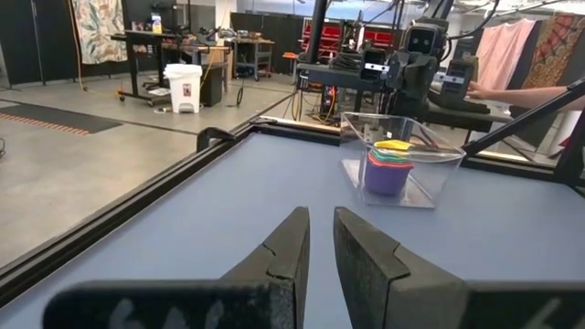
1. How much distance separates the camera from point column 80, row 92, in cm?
It's about 428.8 cm away.
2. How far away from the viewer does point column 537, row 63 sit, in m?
Looks like 3.776 m.
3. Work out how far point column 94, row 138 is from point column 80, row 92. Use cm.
That's roughly 214.0 cm.
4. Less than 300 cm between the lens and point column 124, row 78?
Nope
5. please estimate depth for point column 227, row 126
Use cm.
Maybe 344.7 cm.
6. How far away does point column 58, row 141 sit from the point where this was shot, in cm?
I'd say 261.1 cm.
